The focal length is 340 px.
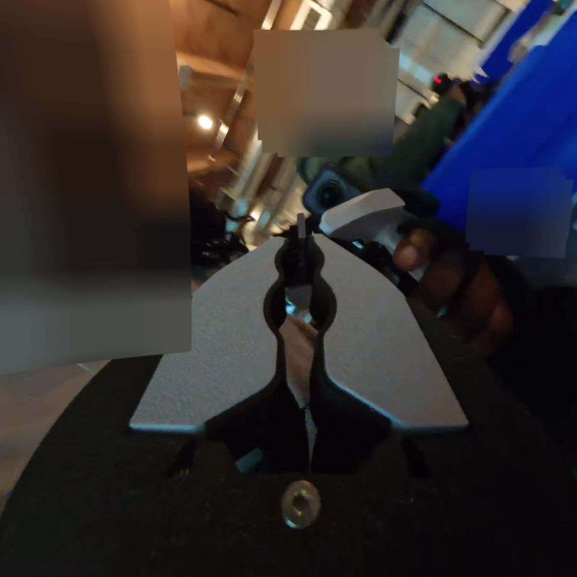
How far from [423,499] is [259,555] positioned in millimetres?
24

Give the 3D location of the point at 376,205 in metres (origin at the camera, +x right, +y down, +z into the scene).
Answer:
(0.039, -0.037, 0.147)

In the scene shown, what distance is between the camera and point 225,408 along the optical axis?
0.069 m

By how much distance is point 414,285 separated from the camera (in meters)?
0.178

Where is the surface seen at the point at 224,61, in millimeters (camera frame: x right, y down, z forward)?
(-730, -2678, 3892)

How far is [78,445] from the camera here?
6.4 cm

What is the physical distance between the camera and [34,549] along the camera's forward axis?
0.171 feet

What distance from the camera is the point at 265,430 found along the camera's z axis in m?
0.075

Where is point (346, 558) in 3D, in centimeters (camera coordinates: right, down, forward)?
(0.8, 3.4, 4.6)

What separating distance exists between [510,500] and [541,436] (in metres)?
0.015

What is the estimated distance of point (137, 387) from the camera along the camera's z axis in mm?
73

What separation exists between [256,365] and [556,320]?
0.212 metres

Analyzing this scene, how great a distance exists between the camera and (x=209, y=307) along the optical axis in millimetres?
92

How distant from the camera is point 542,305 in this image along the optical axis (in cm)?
22.1

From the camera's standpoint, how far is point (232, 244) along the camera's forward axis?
12.15 inches

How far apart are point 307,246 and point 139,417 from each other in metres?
0.072
